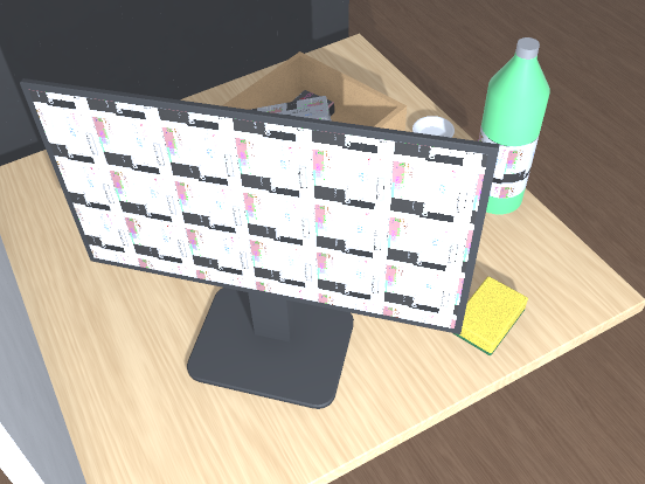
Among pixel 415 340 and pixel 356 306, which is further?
pixel 415 340

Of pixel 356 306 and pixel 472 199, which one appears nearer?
pixel 472 199

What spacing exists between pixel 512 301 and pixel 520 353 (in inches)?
2.99

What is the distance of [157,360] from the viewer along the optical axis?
1104mm

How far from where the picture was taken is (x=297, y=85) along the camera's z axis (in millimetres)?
1491

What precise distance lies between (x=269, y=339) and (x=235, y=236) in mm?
238

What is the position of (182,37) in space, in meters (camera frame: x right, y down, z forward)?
(-0.278, -0.407, 1.466)

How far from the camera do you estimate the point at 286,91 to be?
1.473 m

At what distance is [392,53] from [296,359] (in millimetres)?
1903

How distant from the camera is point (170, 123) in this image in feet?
2.637

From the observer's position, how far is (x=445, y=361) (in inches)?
43.20

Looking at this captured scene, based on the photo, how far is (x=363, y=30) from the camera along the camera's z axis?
2856 millimetres

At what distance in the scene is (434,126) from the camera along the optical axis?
4.629 ft

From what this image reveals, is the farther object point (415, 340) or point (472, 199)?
point (415, 340)

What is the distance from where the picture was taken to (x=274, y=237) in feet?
2.997

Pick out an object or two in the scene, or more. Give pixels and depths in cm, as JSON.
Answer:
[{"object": "sponge", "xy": [491, 315], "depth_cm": 110.9}, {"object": "monitor", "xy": [271, 223], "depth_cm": 89.4}, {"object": "bowl", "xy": [434, 126], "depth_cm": 141.1}, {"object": "bottle", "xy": [514, 124], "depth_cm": 112.2}]

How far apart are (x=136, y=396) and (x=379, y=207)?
0.481 metres

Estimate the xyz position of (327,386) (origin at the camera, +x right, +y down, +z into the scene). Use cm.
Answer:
(0.7, 20.1, 106.3)
